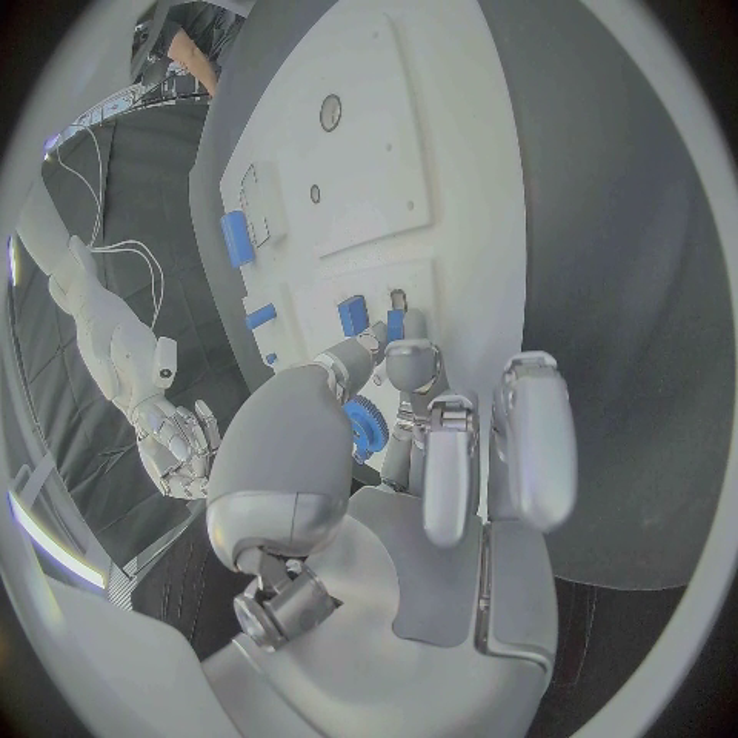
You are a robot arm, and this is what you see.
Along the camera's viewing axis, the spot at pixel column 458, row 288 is one hundred fourteen millimetres out.
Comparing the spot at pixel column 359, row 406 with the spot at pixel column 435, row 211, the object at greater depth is the spot at pixel column 359, row 406.
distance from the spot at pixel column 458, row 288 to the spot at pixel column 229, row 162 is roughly three hundred fifty-five millimetres
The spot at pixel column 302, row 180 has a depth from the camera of one hundred forty-five millimetres.
